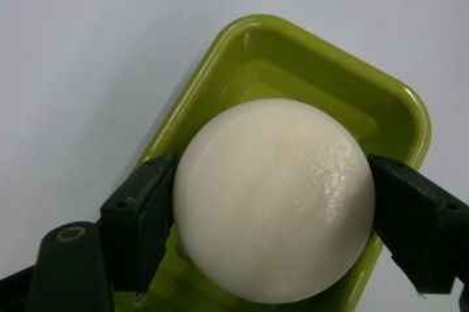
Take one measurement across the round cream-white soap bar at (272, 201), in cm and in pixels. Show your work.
Actual size ≈ 5.9 cm
Endpoints: (174, 201), (374, 201)
Size in the image = 374 − 174 = 200 px
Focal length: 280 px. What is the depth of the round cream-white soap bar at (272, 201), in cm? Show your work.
Depth = focal length × actual size ÷ size in the image = 280 × 5.9 ÷ 200 = 8.3 cm
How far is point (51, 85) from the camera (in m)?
0.14
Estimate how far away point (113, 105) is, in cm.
14.3
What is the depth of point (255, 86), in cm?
13.8
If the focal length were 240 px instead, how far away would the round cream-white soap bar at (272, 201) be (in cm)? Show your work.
Depth = focal length × actual size ÷ size in the image = 240 × 5.9 ÷ 200 = 7.1 cm
